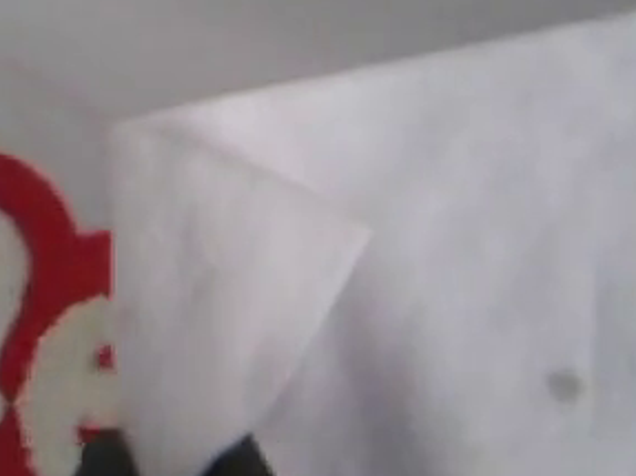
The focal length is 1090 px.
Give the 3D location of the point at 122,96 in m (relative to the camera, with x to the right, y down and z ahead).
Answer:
(-0.036, -0.027, 0.201)

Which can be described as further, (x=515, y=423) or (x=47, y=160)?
(x=47, y=160)

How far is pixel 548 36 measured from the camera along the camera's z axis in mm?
174

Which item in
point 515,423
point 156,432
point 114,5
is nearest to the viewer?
point 156,432

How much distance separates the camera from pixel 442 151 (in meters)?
0.175

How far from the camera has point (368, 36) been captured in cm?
18.4

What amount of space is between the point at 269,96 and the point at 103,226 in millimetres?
44

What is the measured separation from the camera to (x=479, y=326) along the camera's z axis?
0.561 ft

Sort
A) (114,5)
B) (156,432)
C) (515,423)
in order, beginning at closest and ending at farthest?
(156,432), (515,423), (114,5)

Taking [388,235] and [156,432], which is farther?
[388,235]

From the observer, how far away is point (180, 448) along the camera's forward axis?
4.35 inches

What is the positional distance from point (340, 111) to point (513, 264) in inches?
1.41

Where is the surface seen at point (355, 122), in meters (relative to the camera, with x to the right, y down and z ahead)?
(0.006, -0.018, 0.177)

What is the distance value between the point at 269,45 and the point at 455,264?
5.1 centimetres

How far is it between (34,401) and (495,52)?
0.106m

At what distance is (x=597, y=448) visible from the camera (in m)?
0.167

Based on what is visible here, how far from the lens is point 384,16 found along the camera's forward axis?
0.184 m

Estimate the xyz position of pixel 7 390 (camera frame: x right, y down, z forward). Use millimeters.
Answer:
(-61, 30, 209)

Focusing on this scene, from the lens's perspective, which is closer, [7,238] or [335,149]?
[335,149]

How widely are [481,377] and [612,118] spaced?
43 millimetres

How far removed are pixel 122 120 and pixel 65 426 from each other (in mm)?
59

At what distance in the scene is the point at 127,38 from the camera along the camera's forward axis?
0.659ft

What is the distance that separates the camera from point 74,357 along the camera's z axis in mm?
203
